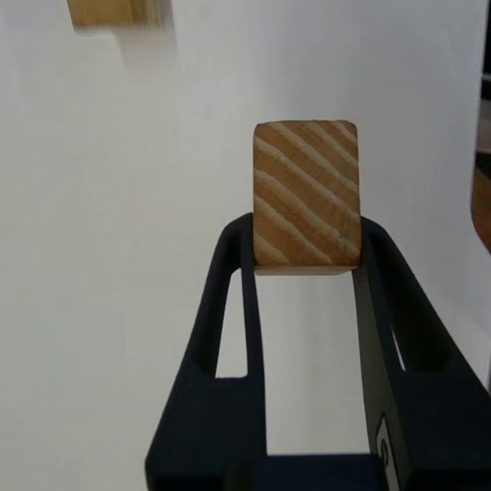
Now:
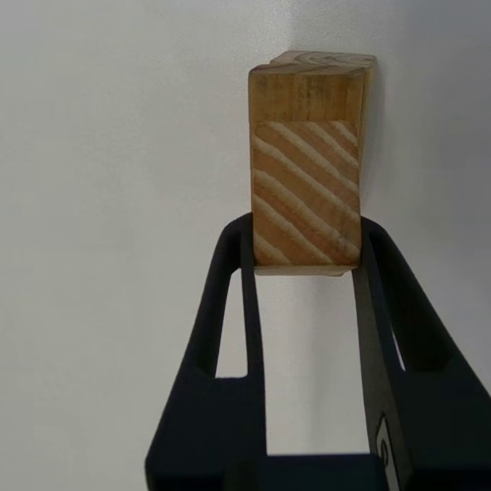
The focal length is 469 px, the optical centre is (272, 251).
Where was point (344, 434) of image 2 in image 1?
[193, 237]
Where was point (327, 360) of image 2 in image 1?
[165, 161]
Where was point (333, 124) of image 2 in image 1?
moved
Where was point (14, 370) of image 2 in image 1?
out of view
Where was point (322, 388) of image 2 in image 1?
[167, 191]
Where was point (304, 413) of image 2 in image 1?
[158, 221]
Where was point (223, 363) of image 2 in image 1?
[84, 182]
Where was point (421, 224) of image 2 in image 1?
[207, 20]
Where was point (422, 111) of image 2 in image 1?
out of view
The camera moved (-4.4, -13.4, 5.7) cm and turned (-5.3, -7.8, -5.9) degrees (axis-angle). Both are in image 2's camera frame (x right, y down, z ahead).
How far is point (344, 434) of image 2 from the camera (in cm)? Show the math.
Same point in image 1: (193, 237)
Lens distortion: small
Corrected for the turn = (193, 237) rotated by (5.3, 7.8, 5.9) degrees = (261, 189)
Disparity in y = 189 − 434 = -245 px
Pixels from centre = 189 − 251 = -62 px
Depth = (focal length × move down − pixels from centre × move ahead) ÷ disparity = (469 × (-13.4) − (-62) × 5.7) ÷ (-245) = (-6284.6 − (-353.4)) ÷ (-245) = -5931.2 ÷ (-245) = 24.2 cm
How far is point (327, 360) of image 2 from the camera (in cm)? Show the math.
Same point in image 1: (165, 161)
Lens distortion: small
Corrected for the turn = (165, 161) rotated by (5.3, 7.8, 5.9) degrees = (241, 110)
Disparity in y = 110 − 360 = -250 px
Pixels from centre = 110 − 251 = -141 px
Depth = (focal length × move down − pixels from centre × move ahead) ÷ disparity = (469 × (-13.4) − (-141) × 5.7) ÷ (-250) = (-6284.6 − (-803.7)) ÷ (-250) = -5480.9 ÷ (-250) = 21.9 cm
